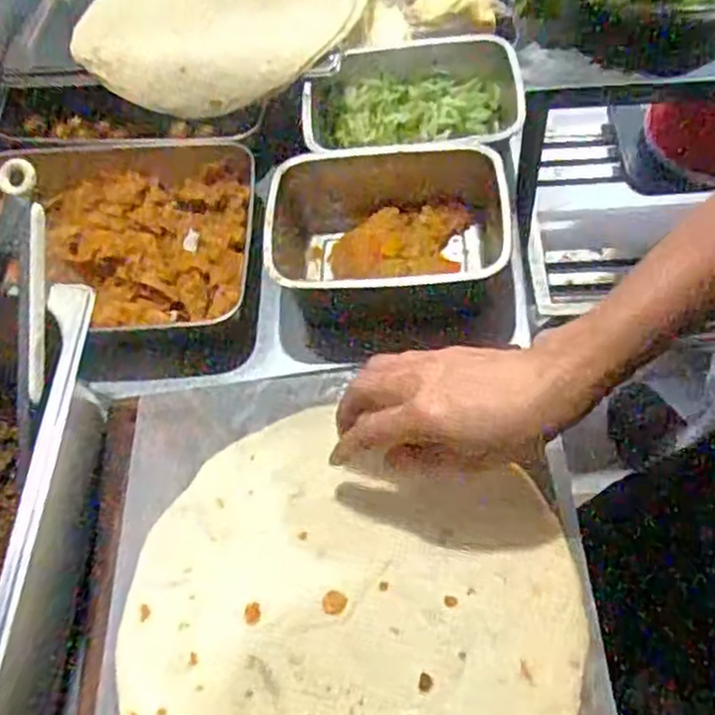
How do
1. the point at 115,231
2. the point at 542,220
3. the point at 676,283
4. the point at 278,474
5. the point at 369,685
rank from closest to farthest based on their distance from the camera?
the point at 676,283, the point at 369,685, the point at 278,474, the point at 115,231, the point at 542,220

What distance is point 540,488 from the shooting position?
1.550ft

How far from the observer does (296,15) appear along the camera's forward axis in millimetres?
678

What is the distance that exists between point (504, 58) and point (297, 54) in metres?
0.189

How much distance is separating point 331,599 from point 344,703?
0.187 ft

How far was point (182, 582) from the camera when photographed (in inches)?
18.86

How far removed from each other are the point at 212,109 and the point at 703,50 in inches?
18.92

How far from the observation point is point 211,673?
0.453 meters

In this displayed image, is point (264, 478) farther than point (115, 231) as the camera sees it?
No

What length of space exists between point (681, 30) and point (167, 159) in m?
0.502

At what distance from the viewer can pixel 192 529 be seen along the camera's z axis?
0.495m

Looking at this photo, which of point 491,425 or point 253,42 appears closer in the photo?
point 491,425

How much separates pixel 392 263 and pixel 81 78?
0.375 m

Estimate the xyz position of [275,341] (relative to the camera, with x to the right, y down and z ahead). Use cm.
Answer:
(-6.7, -1.4, 60.0)

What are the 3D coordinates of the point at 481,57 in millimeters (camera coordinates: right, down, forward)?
(114, -276, 661)

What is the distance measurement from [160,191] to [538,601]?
47.3cm

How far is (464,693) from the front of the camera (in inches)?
17.01

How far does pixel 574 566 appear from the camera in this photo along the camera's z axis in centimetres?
45.2

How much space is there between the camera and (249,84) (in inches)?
25.97

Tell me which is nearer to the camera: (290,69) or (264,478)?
(264,478)

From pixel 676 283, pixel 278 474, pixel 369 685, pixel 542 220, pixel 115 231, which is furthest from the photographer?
pixel 542 220

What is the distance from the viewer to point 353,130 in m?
0.682

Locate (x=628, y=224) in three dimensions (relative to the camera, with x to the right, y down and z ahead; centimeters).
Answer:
(60.8, -29.9, 163.2)
